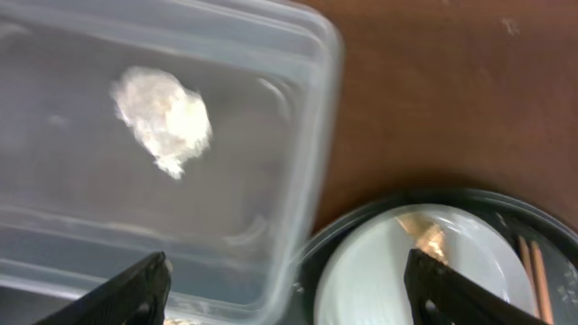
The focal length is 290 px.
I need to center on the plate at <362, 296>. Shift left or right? Right.
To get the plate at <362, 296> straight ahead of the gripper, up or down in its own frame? Down.
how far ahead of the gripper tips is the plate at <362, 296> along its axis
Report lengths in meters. ~0.12 m.
